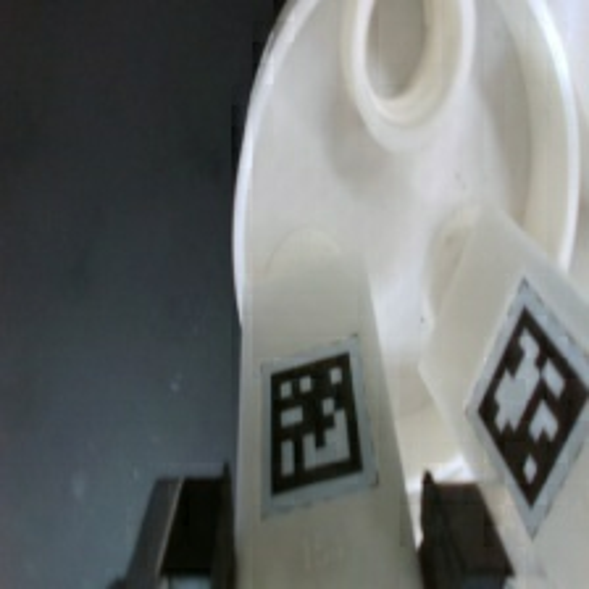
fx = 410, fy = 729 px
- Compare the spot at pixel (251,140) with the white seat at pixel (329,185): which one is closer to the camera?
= spot at pixel (251,140)
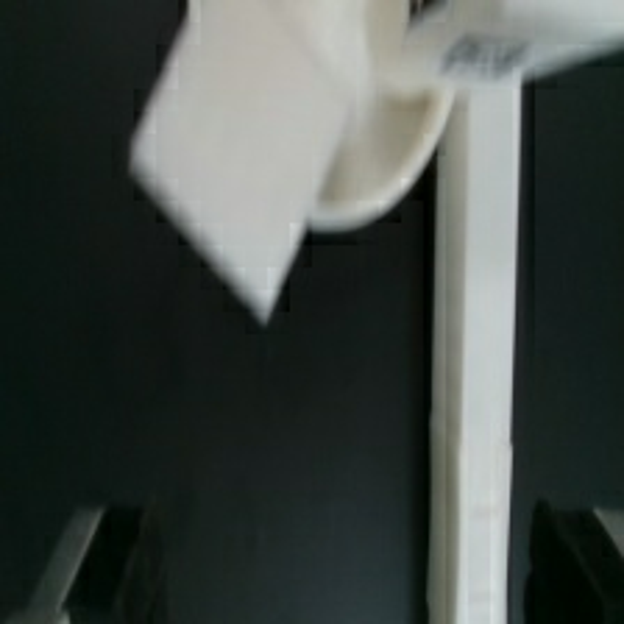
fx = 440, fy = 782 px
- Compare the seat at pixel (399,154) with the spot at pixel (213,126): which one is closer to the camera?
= spot at pixel (213,126)
